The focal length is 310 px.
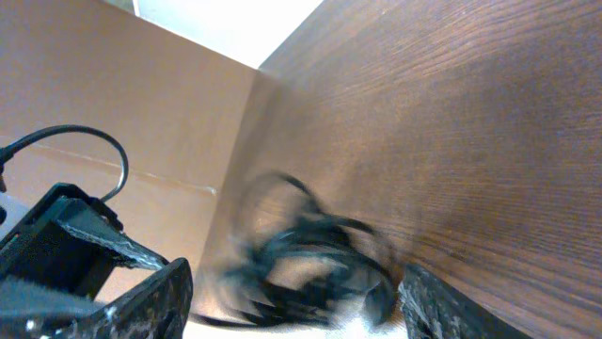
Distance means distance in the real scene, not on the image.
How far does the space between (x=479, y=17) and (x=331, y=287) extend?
0.248 metres

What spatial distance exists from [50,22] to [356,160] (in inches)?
35.59

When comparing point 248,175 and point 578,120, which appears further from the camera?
point 248,175

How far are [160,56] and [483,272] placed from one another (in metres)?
0.955

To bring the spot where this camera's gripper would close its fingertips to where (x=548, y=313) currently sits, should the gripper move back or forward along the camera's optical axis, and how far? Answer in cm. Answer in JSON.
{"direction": "forward", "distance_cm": 5.0}

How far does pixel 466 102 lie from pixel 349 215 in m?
0.149

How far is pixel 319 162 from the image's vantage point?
404mm

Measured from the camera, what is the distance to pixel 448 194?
8.40 inches

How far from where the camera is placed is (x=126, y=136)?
837 mm

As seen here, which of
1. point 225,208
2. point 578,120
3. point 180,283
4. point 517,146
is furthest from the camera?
point 225,208

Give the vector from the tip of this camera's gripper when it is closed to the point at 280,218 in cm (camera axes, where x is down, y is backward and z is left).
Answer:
(4.2, -37.2, 2.7)

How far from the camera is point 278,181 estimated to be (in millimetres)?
518

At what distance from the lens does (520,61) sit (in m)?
0.193

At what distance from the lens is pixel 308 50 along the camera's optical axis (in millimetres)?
579

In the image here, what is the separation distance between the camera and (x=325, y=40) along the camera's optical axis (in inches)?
20.08

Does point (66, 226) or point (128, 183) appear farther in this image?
point (128, 183)

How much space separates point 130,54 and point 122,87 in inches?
3.81

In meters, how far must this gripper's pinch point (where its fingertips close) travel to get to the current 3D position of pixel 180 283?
0.034

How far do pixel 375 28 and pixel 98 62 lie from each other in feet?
2.579

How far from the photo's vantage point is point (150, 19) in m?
0.867

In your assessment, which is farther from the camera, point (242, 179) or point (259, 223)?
point (242, 179)

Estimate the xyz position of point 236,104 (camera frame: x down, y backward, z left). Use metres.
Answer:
(-0.205, -0.975, 0.197)

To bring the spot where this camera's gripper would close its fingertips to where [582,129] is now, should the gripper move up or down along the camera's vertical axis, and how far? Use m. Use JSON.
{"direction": "up", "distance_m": 0.055}

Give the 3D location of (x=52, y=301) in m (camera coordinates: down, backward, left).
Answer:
(0.076, -0.173, 0.141)

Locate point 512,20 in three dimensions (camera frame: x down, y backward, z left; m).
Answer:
(-0.101, -0.207, -0.147)

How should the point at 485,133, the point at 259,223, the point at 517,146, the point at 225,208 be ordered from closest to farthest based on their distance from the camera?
1. the point at 517,146
2. the point at 485,133
3. the point at 259,223
4. the point at 225,208

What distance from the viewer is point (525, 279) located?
157 mm
